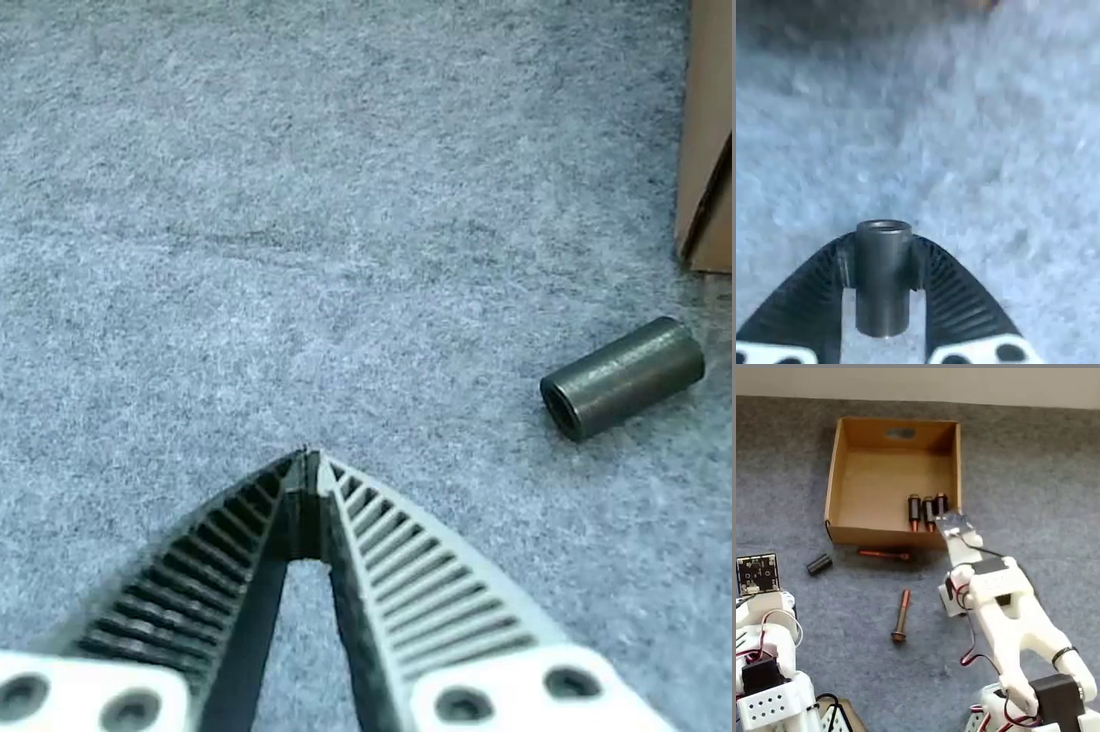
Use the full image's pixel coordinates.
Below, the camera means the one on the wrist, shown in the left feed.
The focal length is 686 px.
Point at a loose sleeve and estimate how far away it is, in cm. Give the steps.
Location: (623, 377)
Edge pixels: (607, 345), (640, 408)
Apparent size = √((640 - 607)² + (408 - 345)²) = 71 px
Actual size ≈ 1.6 cm
Distance = focal length × actual size / apparent size = 686 × 1.6 / 71 = 15.5 cm
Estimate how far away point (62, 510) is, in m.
0.184
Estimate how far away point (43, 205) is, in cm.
23.6
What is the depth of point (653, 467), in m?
0.162
